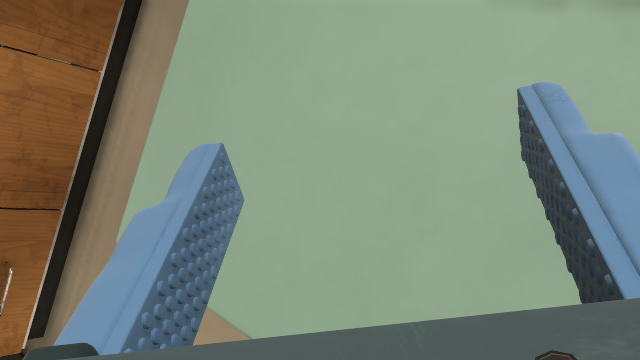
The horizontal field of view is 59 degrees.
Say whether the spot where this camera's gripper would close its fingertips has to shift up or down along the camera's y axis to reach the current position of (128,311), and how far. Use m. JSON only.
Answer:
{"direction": "down", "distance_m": 0.032}

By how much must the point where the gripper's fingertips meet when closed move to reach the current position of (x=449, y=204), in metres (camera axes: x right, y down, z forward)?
(0.044, 0.019, 0.098)

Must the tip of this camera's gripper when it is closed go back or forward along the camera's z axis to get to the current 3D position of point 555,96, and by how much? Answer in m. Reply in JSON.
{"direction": "back", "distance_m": 0.023}

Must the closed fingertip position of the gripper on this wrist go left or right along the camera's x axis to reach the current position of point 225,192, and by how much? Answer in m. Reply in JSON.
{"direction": "left", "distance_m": 0.038}

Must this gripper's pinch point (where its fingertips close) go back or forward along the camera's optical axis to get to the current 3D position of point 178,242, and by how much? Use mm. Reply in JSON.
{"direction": "back", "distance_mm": 32}

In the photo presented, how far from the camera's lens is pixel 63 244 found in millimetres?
1693

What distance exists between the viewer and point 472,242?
0.243m

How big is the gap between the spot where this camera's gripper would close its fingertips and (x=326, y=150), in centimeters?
13.6

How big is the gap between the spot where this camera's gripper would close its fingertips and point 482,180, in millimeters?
107

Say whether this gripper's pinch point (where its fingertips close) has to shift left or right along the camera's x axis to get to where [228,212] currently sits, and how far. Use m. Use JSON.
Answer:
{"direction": "left", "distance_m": 0.038}

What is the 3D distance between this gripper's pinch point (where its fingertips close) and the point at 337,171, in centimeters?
13.1

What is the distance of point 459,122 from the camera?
25.0 centimetres

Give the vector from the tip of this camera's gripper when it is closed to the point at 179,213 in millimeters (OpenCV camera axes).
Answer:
(-45, 16, -25)

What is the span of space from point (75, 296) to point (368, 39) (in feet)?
5.408

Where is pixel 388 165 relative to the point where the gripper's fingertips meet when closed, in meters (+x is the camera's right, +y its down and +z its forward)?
(0.019, 0.002, 0.116)

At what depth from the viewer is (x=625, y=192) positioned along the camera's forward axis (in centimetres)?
9.5

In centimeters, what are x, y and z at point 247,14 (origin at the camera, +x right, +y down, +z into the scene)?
(-4.1, -9.4, 32.2)

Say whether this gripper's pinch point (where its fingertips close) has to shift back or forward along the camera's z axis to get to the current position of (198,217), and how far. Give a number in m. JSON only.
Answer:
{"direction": "back", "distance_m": 0.021}

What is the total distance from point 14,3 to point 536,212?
1379 mm

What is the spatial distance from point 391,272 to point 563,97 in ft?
0.492
